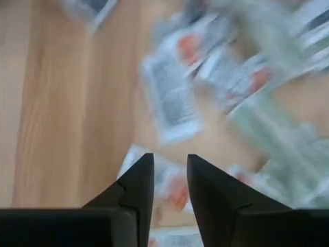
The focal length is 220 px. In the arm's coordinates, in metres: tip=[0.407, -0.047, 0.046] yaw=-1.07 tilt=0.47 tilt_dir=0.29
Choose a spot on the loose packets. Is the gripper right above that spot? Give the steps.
Loose packets: at (217, 76)
Spot straight below the gripper: (157, 157)
Gap right in the picture: about 0.044 m
Gap up in the picture: about 0.059 m
Picture right, in the arm's axes = (cos(yaw), sin(yaw)) = (cos(-1.07), sin(-1.07)) = (0.480, -0.877)
Picture up, in the arm's axes = (-sin(yaw), cos(yaw)) = (0.877, 0.480)
Move = gap right * picture right + gap up * picture up = 0.044 * (0.480, -0.877) + 0.059 * (0.877, 0.480) = (0.073, -0.010) m
New position = tip + move = (0.407, -0.047) + (0.073, -0.010) = (0.480, -0.057) m
Length of the move = sqrt(0.073^2 + (-0.010)^2) = 0.074 m
Lined up (within 0.02 m)? 0.074 >= 0.02, so no
